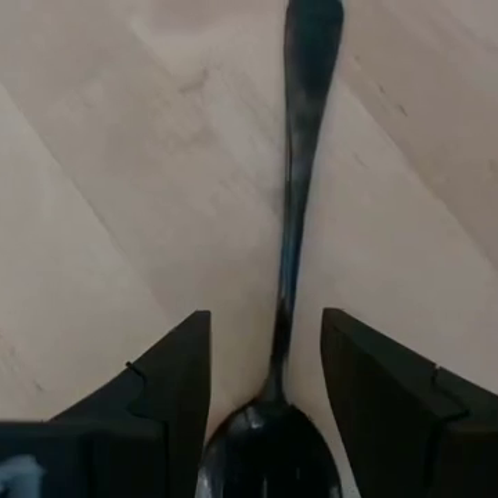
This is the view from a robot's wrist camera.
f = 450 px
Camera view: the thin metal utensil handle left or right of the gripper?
right
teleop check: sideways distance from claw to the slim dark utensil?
right by 0.3 cm
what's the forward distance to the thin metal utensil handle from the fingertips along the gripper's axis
7.1 cm
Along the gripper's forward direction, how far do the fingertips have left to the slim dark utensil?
0.7 cm
